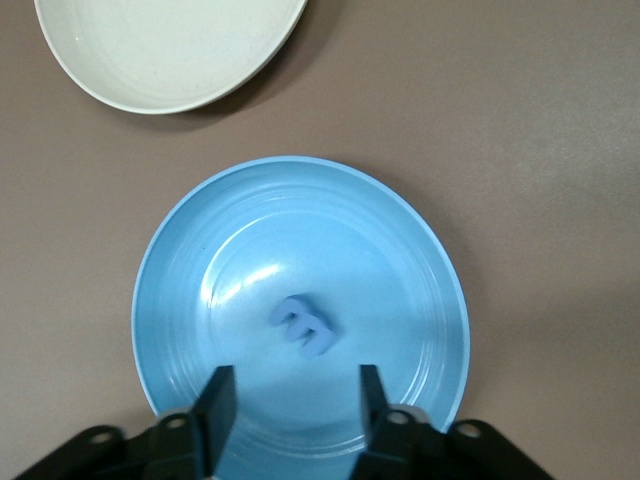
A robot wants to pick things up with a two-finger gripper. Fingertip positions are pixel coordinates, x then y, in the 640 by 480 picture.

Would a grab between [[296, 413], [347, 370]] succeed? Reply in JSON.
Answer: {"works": false, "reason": "misses"}

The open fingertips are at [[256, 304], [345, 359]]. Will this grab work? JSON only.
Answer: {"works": true}

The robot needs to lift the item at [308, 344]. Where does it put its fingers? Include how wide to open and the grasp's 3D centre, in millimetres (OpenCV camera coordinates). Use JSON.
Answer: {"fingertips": [[272, 292], [333, 361]], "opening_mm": 54, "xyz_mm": [-12, 51, 232]}

